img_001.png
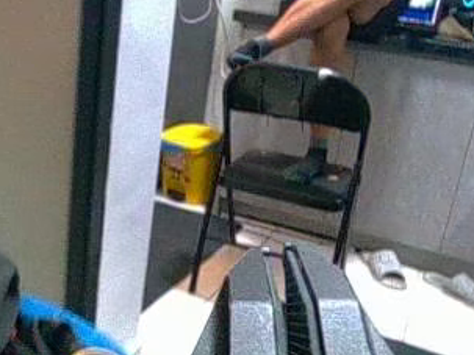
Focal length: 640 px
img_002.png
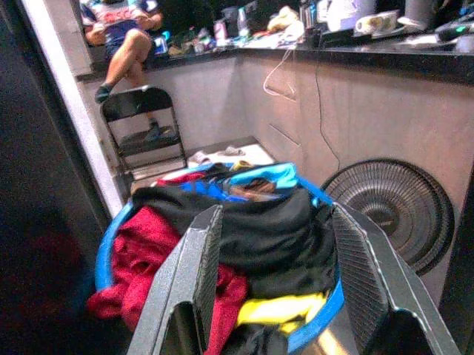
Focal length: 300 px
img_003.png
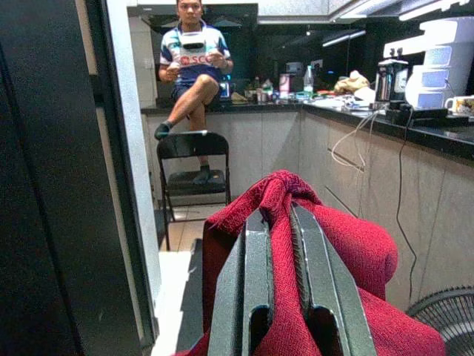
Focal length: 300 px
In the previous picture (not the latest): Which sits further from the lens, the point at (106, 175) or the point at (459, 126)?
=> point at (106, 175)
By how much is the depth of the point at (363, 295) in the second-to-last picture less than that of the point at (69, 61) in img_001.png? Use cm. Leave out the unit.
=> 90.9
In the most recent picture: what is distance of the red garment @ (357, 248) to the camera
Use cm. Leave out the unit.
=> 9.8
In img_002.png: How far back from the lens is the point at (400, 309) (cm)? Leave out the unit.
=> 6.6
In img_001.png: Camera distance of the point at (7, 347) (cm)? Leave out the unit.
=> 27.9
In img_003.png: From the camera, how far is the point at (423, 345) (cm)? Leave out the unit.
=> 8.2
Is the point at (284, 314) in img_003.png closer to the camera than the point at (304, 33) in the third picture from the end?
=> Yes
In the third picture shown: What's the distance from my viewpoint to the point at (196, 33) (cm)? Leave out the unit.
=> 175.2
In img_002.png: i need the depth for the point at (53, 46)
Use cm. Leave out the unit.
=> 100.4
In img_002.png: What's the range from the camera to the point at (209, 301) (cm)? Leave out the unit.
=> 8.2
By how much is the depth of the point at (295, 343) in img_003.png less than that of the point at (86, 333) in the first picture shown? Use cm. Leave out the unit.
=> 24.4
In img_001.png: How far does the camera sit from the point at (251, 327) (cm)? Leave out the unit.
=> 8.1
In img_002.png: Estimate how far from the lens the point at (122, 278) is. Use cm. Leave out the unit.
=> 32.5
